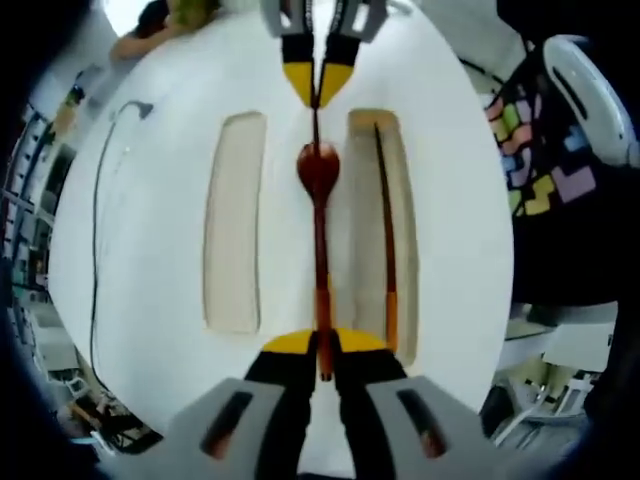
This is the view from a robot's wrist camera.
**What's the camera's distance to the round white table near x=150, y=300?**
I'd say 16.6 cm.

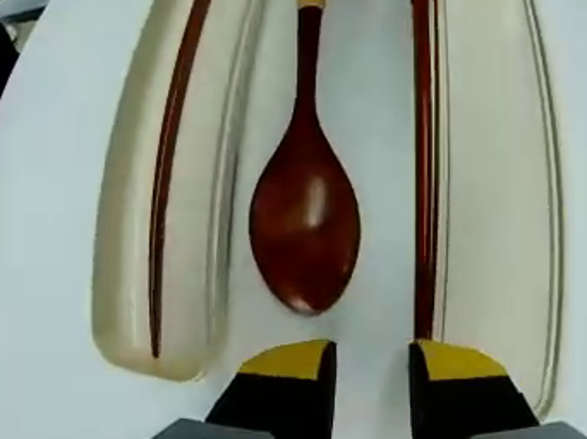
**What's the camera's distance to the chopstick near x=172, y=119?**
I'd say 15.0 cm.

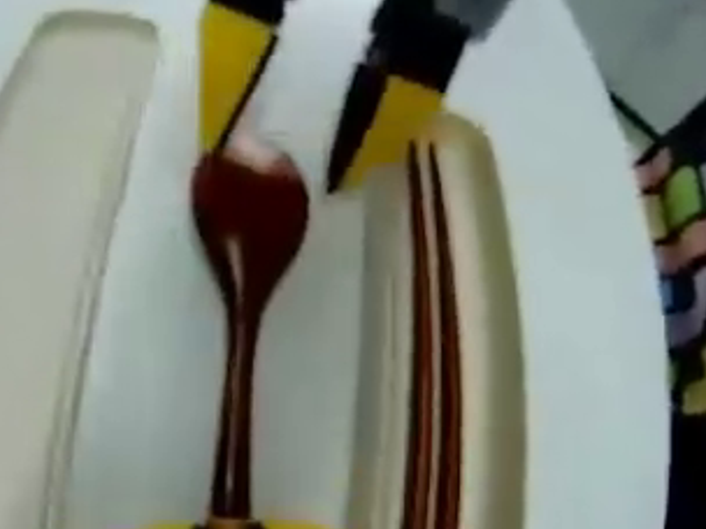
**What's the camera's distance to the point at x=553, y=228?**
I'd say 23.1 cm.

